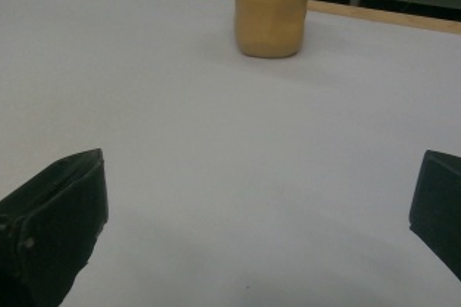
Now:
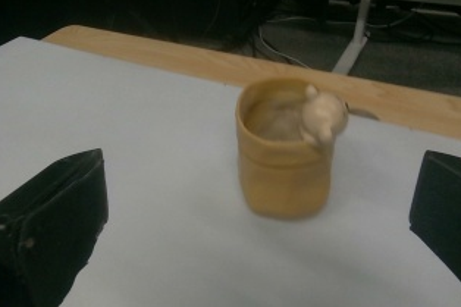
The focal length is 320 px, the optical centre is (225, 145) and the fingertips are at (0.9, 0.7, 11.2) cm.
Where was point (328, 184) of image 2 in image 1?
[302, 30]
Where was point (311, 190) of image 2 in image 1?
[290, 25]
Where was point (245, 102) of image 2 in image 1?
out of view
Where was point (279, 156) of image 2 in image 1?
out of view
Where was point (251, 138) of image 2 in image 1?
out of view
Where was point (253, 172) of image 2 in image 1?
[246, 7]
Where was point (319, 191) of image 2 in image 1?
[295, 27]
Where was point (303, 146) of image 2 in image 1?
out of view
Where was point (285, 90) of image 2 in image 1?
out of view
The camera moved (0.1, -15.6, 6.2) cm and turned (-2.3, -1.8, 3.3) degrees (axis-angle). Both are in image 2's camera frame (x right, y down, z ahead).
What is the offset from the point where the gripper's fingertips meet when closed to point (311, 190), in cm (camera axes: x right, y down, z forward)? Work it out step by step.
Match in image 1: (290, 25)
Lens distortion: small
With the camera's turn undone = (290, 25) rotated by (2.3, 1.8, -3.3) degrees = (294, 5)
Disparity in y = 5 − 190 = -185 px
Pixels from centre = 5 − 145 = -140 px
Depth = (focal length × move down − pixels from centre × move ahead) ÷ disparity = (320 × (-15.6) − (-140) × 6.2) ÷ (-185) = (-4992 − (-868)) ÷ (-185) = -4124 ÷ (-185) = 22.3 cm
Right of the camera = (x − centre x) × depth ÷ focal length = (311 − 225) × 22.3 ÷ 320 = 6.0 cm
Down from the camera = (y − centre y) × depth ÷ focal length = (190 − 145) × 22.3 ÷ 320 = 3.1 cm
From the fingertips = (right, down, depth) − fingertips = (6.0, 3.1, 22.3) − (0.9, 0.7, 11.2) = (5.1, 2.4, 11.1) cm
Between the fingers? no
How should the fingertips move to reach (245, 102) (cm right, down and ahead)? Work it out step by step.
Match in image 1: out of view, so can't triangulate
Depth ≈ 23.8 cm
Right of the camera = (x − centre x) × depth ÷ focal length = (245 − 225) × 23.8 ÷ 320 = 1.5 cm
Down from the camera = (y − centre y) × depth ÷ focal length = (102 − 145) × 23.8 ÷ 320 = -3.2 cm
From the fingertips = (right, down, depth) − fingertips = (1.5, -3.2, 23.8) − (0.9, 0.7, 11.2) = (0.6, -3.9, 12.6) cm
Between the fingers? no
